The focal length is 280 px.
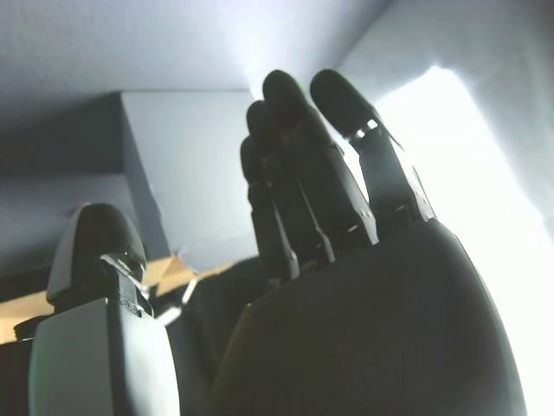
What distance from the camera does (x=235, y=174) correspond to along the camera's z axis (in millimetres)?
309
